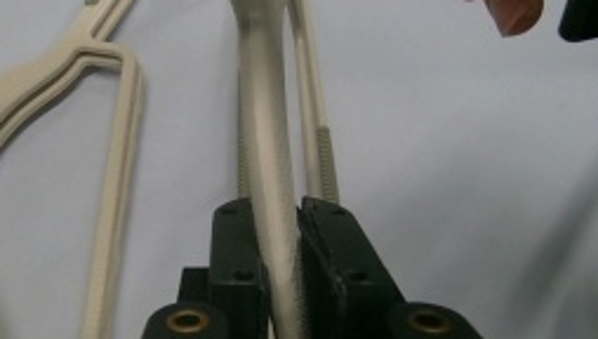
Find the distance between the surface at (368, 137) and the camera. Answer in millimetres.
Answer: 251 mm, roughly.
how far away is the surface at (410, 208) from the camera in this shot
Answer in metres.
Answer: 0.232 m or so.
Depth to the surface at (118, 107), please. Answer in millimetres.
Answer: The camera is 208 mm from the surface at (118, 107).
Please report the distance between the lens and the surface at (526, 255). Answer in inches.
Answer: Roughly 9.3 in from the viewpoint.
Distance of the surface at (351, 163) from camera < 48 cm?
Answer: yes
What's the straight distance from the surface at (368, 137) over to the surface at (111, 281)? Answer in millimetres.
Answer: Around 139 mm, point to point.
